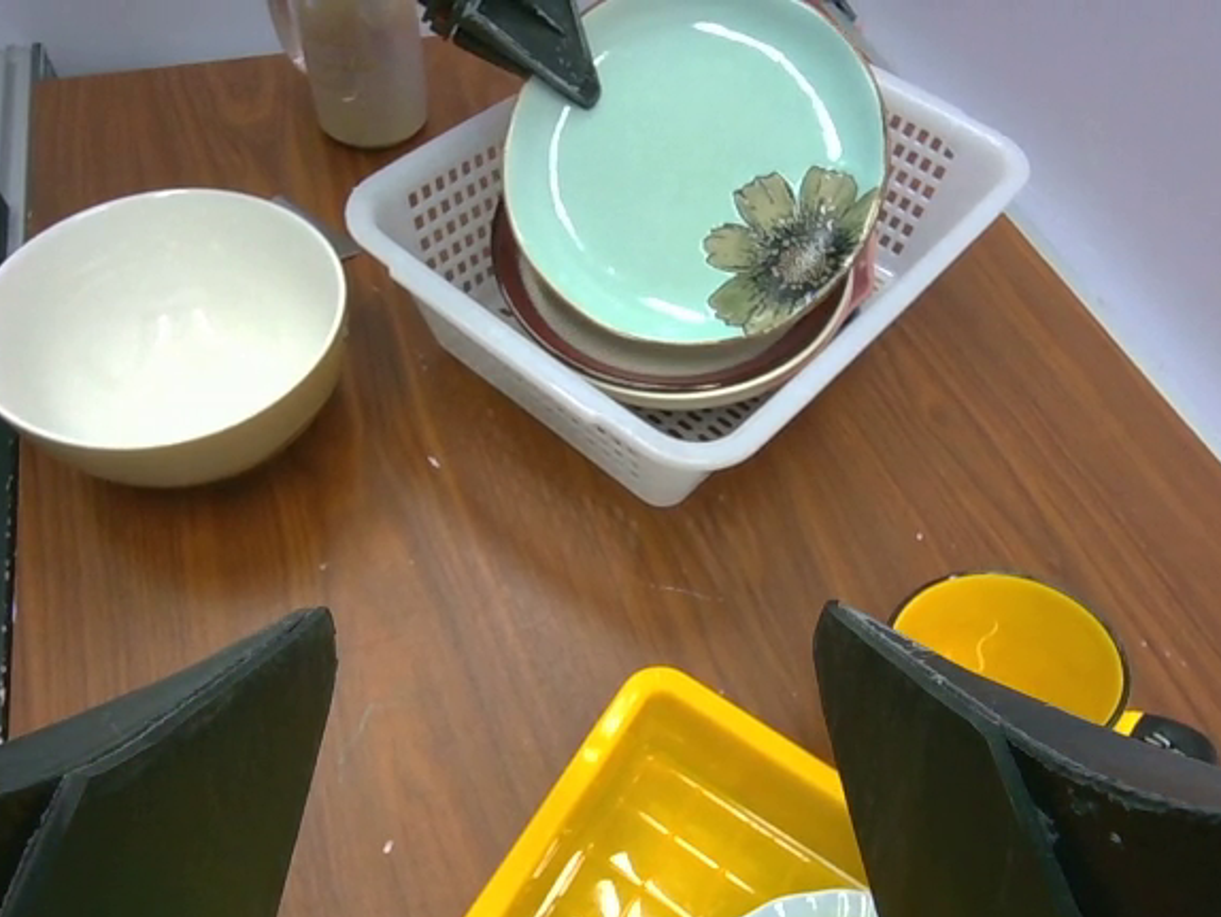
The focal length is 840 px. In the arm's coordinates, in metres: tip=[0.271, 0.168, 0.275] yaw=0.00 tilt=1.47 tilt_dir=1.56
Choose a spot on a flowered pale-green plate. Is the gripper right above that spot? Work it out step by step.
Flowered pale-green plate: pixel (698, 207)
Going straight down, the gripper lands at: (543, 868)
Gap right in the picture ≈ 0.071 m
Gap up in the picture ≈ 0.316 m
Picture right, in the arm's axes = (cos(yaw), sin(yaw)) = (cos(0.00), sin(0.00)) = (1.000, 0.000)
Picture up, in the arm's axes = (-sin(yaw), cos(yaw)) = (0.000, 1.000)
Move = gap right × picture right + gap up × picture up = 0.071 × (1.000, 0.000) + 0.316 × (0.000, 1.000) = (0.071, 0.316) m
New position = tip + move = (0.271, 0.168) + (0.071, 0.316) = (0.342, 0.484) m
Distance to move = √(0.071² + 0.316²) = 0.324 m
Lined up (within 0.02 m)? 0.324 ≥ 0.02, so no
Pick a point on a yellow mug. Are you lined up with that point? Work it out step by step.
Yellow mug: pixel (1019, 632)
Going straight down, the gripper lands at: (543, 868)
Gap right in the picture ≈ 0.198 m
Gap up in the picture ≈ 0.090 m
Picture right, in the arm's axes = (cos(yaw), sin(yaw)) = (cos(0.00), sin(0.00)) = (1.000, 0.000)
Picture up, in the arm's axes = (-sin(yaw), cos(yaw)) = (0.000, 1.000)
Move = gap right × picture right + gap up × picture up = 0.198 × (1.000, 0.000) + 0.090 × (0.000, 1.000) = (0.198, 0.090) m
New position = tip + move = (0.271, 0.168) + (0.198, 0.090) = (0.469, 0.258) m
Distance to move = √(0.198² + 0.090²) = 0.217 m
Lined up (within 0.02 m)? 0.217 ≥ 0.02, so no
